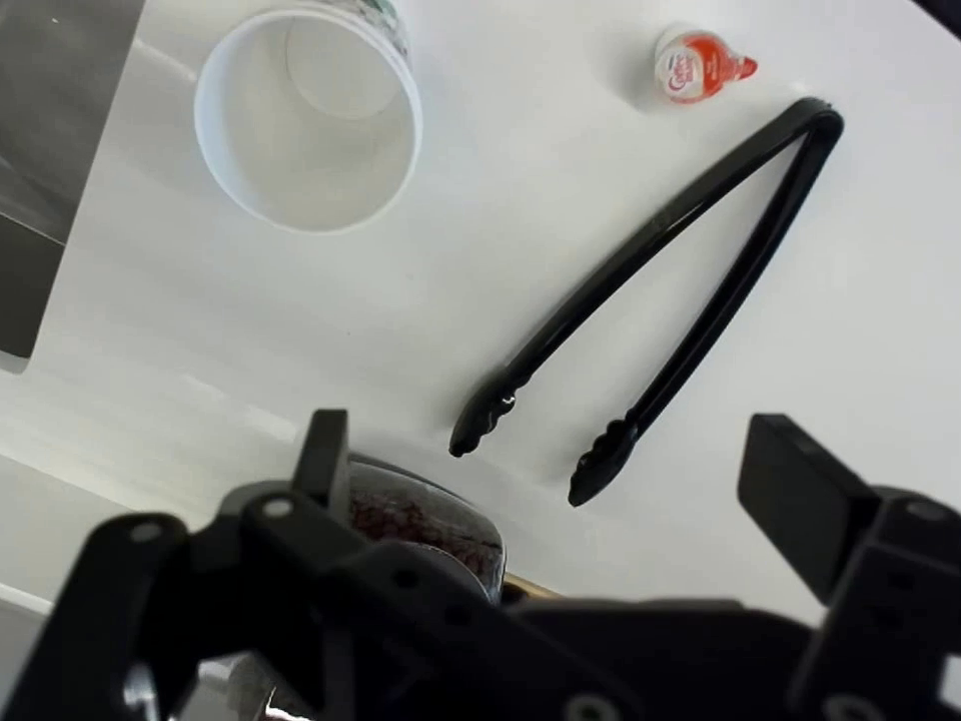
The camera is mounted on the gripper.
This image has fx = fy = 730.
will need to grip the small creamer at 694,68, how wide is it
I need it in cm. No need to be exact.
4
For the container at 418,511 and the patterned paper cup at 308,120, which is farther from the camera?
container
